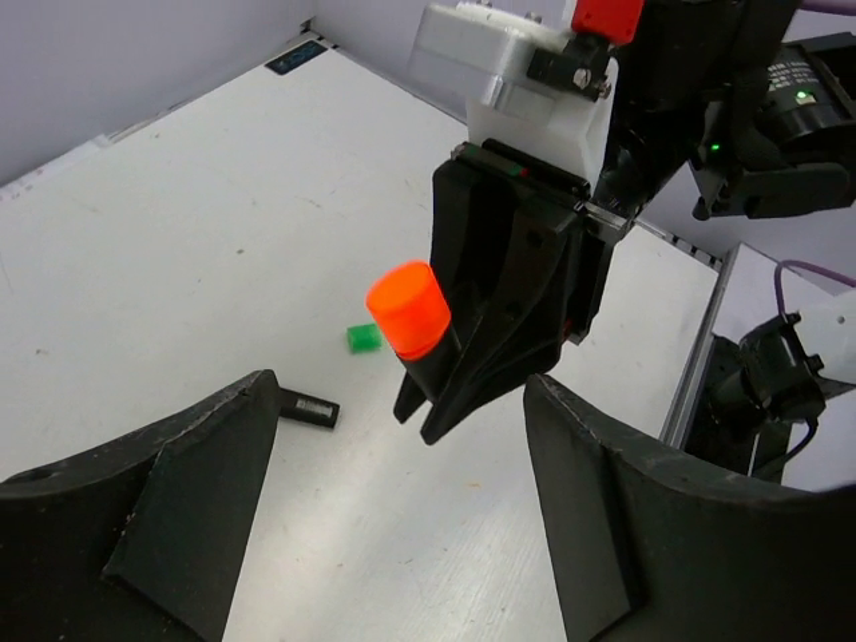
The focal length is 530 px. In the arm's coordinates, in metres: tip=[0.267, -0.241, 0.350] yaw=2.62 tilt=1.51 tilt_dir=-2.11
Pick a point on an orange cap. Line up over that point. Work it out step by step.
Orange cap: at (405, 301)
Where the gripper would land: (330, 585)
Error right in the image: about 0.003 m
Error up in the image: about 0.035 m
Image right, in the arm's axes = (cos(yaw), sin(yaw)) = (cos(2.62), sin(2.62)) = (-0.867, 0.498)
Image up, in the arm's axes = (-sin(yaw), cos(yaw)) = (-0.498, -0.867)
Move = error right * image right + error up * image up = 0.003 * (-0.867, 0.498) + 0.035 * (-0.498, -0.867) = (-0.020, -0.029) m
New position = tip + move = (0.267, -0.241) + (-0.020, -0.029) = (0.247, -0.270) m
Length of the move = sqrt((-0.020)^2 + (-0.029)^2) = 0.035 m
Already lined up (within 0.02 m)? 0.035 >= 0.02, so no
